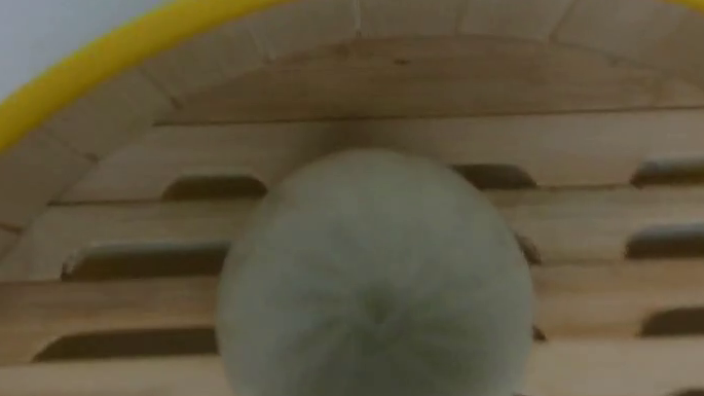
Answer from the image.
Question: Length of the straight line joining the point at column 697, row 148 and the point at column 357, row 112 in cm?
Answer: The vector from the point at column 697, row 148 to the point at column 357, row 112 has a length of 6.6 cm.

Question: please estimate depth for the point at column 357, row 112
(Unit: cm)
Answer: The depth at the point at column 357, row 112 is 17.9 cm.

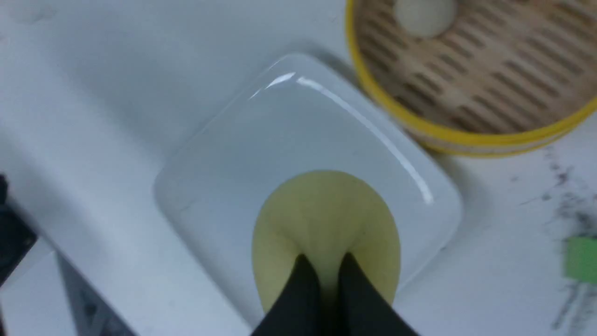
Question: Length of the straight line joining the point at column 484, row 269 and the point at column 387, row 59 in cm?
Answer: The vector from the point at column 484, row 269 to the point at column 387, row 59 has a length of 20.2 cm.

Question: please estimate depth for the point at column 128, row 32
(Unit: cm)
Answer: The depth at the point at column 128, row 32 is 51.1 cm.

